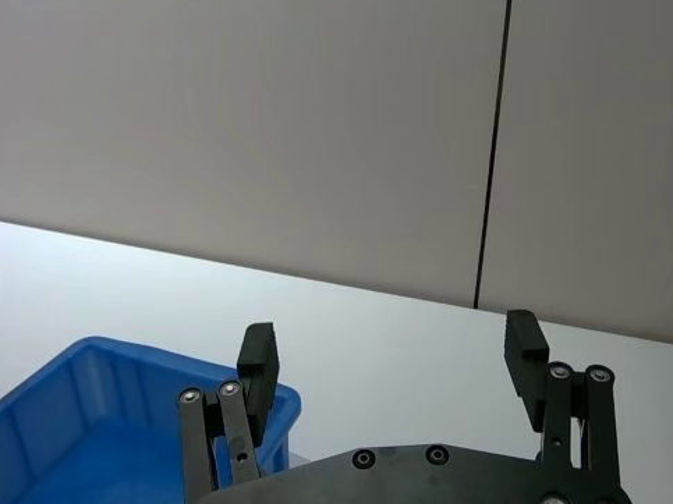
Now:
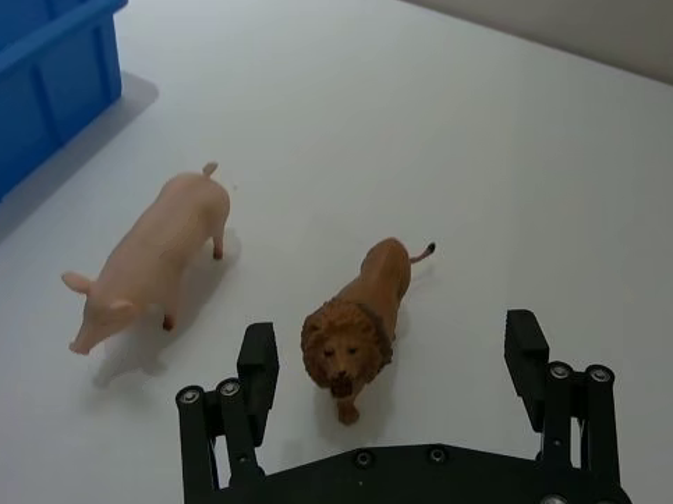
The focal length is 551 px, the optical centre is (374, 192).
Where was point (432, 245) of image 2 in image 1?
out of view
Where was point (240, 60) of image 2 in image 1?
[384, 419]
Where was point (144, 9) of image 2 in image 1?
[290, 371]
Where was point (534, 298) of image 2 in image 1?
out of view
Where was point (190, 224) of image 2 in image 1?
out of view
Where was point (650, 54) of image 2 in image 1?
out of view
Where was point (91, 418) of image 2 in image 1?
out of view
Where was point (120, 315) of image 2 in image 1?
out of view
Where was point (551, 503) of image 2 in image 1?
on the gripper
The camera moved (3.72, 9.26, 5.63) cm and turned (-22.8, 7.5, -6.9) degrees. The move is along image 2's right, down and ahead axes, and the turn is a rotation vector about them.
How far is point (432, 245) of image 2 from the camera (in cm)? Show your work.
In image 1: out of view, so can't triangulate
Depth by eye ≈ 30.6 cm
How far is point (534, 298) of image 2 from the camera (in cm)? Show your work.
In image 1: out of view, so can't triangulate
Depth by eye ≈ 29.7 cm
